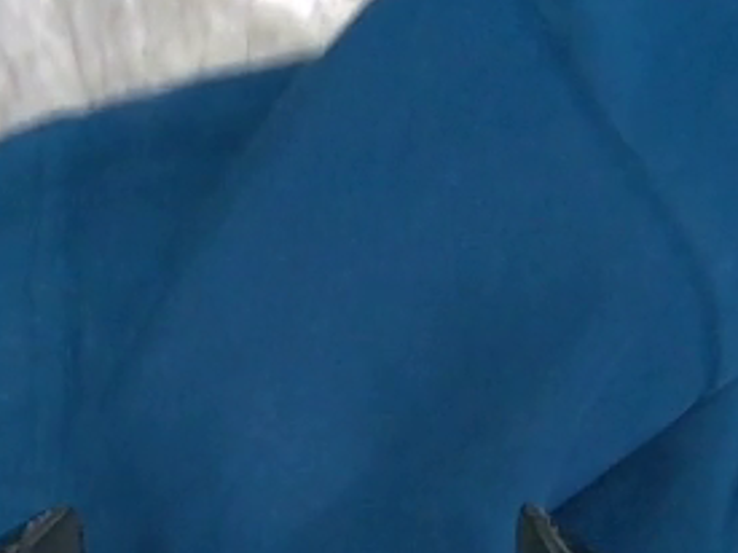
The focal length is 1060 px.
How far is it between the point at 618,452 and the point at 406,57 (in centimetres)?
7.7

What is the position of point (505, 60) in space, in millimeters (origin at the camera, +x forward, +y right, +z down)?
(181, 22, -35)

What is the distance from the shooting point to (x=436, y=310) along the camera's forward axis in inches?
7.01

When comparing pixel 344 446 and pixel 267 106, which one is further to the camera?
pixel 267 106

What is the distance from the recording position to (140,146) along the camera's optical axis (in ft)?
0.637

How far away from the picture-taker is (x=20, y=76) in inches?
7.65

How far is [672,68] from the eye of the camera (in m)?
0.183

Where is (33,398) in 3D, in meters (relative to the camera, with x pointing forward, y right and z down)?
(0.197, -0.064, 0.023)

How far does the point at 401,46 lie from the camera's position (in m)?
0.180

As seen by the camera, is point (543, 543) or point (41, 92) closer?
point (543, 543)

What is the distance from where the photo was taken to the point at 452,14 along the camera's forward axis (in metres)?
0.181

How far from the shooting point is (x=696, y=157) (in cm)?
18.3

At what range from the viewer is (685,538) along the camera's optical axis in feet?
0.651

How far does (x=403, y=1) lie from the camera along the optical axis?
181 mm

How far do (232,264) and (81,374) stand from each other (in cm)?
4.1

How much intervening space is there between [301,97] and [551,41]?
4.2 centimetres

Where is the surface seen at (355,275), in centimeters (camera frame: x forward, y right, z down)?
(17.8, -0.2, 0.0)

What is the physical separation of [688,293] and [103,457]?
105mm

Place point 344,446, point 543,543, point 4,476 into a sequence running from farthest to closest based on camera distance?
point 4,476, point 344,446, point 543,543

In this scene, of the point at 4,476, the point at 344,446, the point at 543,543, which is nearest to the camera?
the point at 543,543

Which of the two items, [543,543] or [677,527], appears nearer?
[543,543]

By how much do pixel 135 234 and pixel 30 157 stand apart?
23 millimetres
